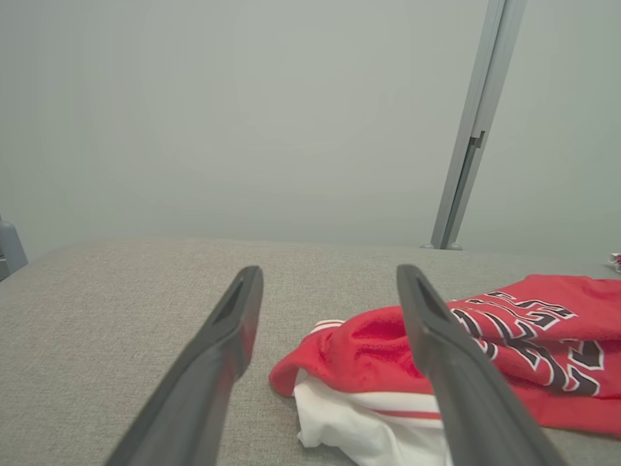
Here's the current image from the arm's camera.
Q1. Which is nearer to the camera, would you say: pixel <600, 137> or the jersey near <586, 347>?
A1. the jersey near <586, 347>

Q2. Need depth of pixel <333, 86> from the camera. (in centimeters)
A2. approx. 65.3cm

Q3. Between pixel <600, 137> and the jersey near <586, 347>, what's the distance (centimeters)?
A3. approx. 67.0cm

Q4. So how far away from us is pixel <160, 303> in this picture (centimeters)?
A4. approx. 32.8cm

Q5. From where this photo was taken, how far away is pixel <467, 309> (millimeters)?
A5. approx. 232mm

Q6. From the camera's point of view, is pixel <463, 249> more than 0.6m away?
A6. yes

